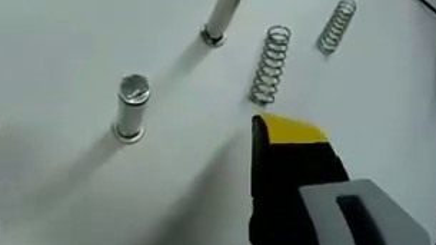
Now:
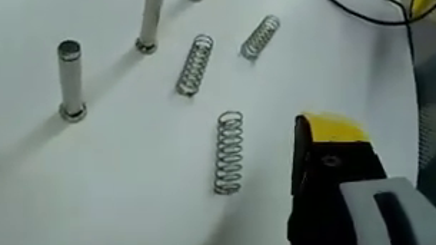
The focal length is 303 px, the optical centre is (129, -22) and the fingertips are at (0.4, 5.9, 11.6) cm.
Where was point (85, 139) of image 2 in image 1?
[144, 163]
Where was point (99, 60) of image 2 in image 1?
[159, 57]
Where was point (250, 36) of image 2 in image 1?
[327, 24]
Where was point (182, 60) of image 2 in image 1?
[254, 56]
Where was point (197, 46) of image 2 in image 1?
[273, 40]
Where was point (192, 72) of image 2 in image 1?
[267, 74]
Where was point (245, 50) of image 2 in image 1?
[321, 43]
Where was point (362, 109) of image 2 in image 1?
[425, 122]
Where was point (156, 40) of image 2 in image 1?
[225, 30]
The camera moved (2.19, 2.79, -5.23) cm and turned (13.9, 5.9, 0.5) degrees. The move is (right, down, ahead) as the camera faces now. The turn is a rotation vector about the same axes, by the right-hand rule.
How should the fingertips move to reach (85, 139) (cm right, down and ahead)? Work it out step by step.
Match in image 1: (144, 163)
Lens distortion: significant, but it mostly cancels in the depth
Corrected for the turn = (144, 163) rotated by (-13.9, -5.9, -0.5) degrees = (115, 284)
Disparity in y = 284 - 139 = 145 px
Pixels from centre = 284 - (-22) = 306 px
Depth = (focal length * move down - pixels from centre * move ahead) / disparity = (303 * 2.79 - 306 * (-5.23)) / 145 = (845.37 - (-1600.38)) / 145 = 2445.75 / 145 = 16.9 cm
Right of the camera: about -2.8 cm
Down from the camera: about 10.1 cm
Offset = (right, down, depth) - fingertips = (-2.8, 10.1, 16.9) - (0.4, 5.9, 11.6) = (-3.2, 4.2, 5.3) cm
Between the fingers? no
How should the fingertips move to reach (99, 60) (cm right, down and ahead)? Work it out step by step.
Match in image 1: (159, 57)
Lens distortion: small
Corrected for the turn = (159, 57) rotated by (-13.9, -5.9, -0.5) degrees = (130, 142)
Disparity in y = 142 - 60 = 82 px
Pixels from centre = 142 - (-22) = 164 px
Depth = (focal length * move down - pixels from centre * move ahead) / disparity = (303 * 2.79 - 164 * (-5.23)) / 82 = (845.37 - (-857.72)) / 82 = 1703.09 / 82 = 20.8 cm
Right of the camera: about -2.1 cm
Down from the camera: about 5.8 cm
Offset = (right, down, depth) - fingertips = (-2.1, 5.8, 20.8) - (0.4, 5.9, 11.6) = (-2.5, -0.1, 9.2) cm
Between the fingers? no
